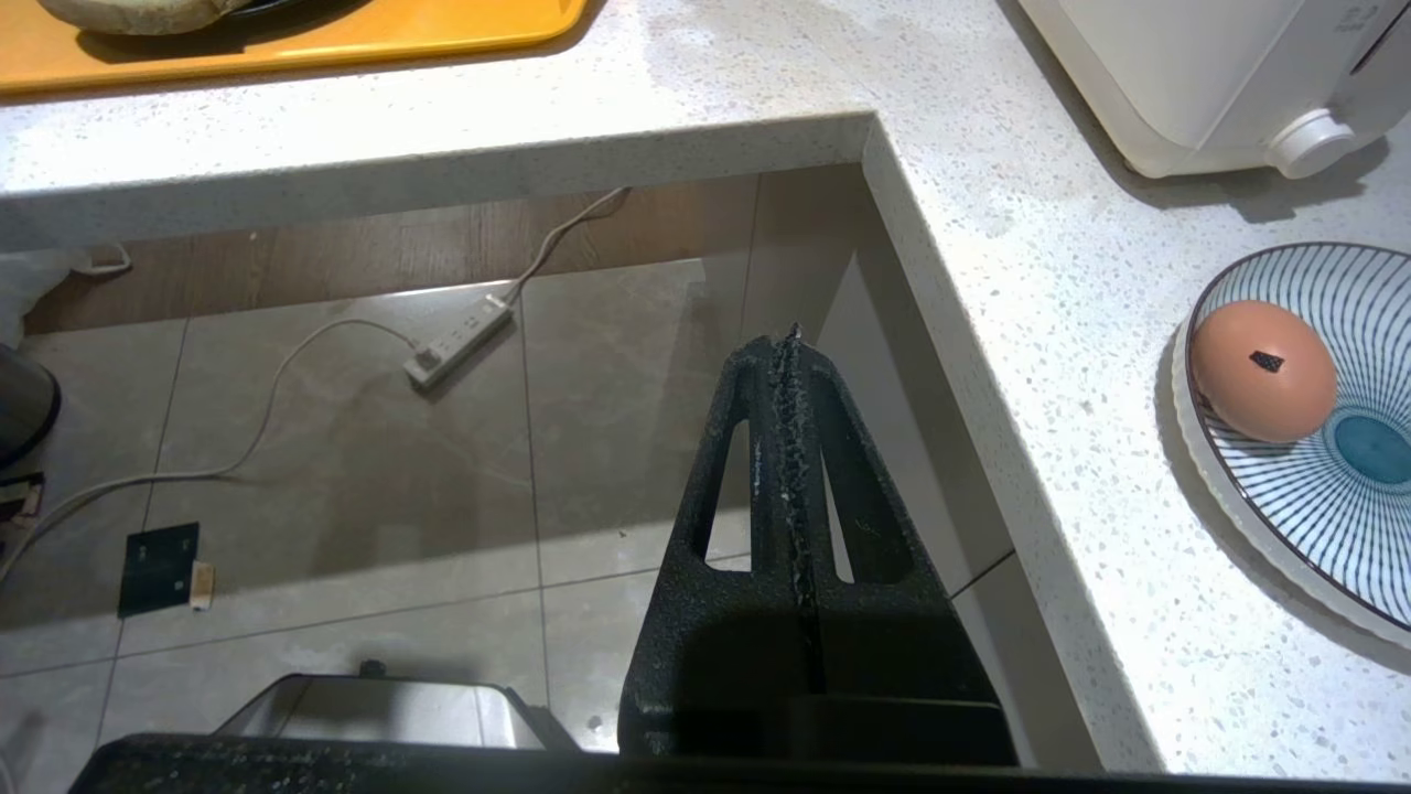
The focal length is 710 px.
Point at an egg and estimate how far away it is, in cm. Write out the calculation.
Position in the image: (1261, 362)
Opposite edges: (1225, 420), (1303, 321)
Apparent span = √((1303 - 1225)² + (420 - 321)²) = 126 px
Actual span ≈ 4.6 cm
Distance = focal length × actual span / apparent span = 710 × 4.6 / 126 = 25.9 cm
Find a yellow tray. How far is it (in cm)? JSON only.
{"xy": [56, 58], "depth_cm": 37.2}
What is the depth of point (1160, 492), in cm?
27.2
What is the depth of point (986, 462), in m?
0.313
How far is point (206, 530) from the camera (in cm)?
113.0
